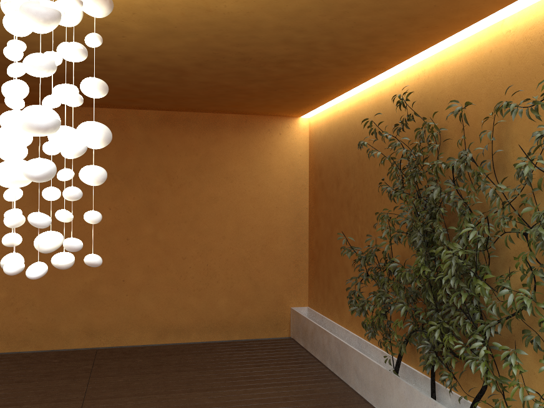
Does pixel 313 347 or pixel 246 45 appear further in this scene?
pixel 313 347

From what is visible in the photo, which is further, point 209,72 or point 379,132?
point 209,72

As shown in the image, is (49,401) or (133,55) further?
(49,401)

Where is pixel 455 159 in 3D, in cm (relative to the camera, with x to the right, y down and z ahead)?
(127, -31, 382)

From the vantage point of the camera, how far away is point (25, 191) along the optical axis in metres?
6.74

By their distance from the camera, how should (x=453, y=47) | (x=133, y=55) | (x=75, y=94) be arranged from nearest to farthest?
(x=75, y=94) < (x=453, y=47) < (x=133, y=55)

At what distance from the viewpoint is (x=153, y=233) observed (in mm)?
7104

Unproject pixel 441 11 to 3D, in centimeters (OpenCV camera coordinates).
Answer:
(106, -121, 345)

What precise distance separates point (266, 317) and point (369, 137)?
305cm

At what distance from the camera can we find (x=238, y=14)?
3.53 meters

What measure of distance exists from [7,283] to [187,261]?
2.16 m

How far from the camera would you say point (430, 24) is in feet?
12.1

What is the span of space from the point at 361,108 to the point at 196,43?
2.27 meters

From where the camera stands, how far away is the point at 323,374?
5.84m

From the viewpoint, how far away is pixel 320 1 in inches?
130

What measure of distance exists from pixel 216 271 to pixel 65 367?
2.16m

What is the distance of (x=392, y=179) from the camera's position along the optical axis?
184 inches

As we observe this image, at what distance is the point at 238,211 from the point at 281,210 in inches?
23.4

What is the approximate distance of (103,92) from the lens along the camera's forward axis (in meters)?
2.47

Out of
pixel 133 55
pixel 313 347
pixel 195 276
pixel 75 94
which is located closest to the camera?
pixel 75 94

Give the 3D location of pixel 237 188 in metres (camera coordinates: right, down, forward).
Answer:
(-0.46, -0.20, 7.37)

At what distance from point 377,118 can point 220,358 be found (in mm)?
3246

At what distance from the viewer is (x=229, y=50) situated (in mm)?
4362
